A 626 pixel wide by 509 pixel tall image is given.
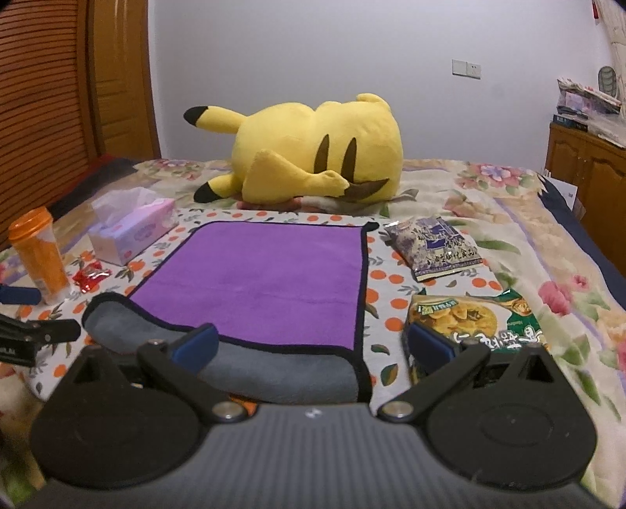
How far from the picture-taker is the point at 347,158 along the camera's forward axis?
55.1cm

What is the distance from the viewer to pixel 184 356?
0.096m

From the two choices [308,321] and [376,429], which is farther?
[308,321]

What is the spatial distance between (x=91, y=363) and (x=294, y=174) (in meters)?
0.501

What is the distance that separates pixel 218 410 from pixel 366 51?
170.1 cm

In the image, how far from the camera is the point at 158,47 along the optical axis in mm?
1387

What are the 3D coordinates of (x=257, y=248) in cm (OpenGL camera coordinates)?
(-8.5, 1.3, -42.8)

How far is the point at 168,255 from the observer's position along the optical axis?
412 mm

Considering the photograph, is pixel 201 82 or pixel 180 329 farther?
pixel 201 82

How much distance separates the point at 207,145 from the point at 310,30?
3.245 feet

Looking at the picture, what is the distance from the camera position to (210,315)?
30.2cm

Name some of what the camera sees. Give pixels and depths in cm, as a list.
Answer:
- purple snack bag [434,248]: 37.2 cm
- green chip bag [473,325]: 22.9 cm

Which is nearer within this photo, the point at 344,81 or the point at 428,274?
the point at 428,274

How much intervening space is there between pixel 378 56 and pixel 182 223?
1.403 metres

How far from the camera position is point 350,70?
1.347 meters

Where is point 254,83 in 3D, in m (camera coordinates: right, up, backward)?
(-0.355, 1.029, -1.474)

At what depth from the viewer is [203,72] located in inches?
57.83

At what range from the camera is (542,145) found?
1262 millimetres
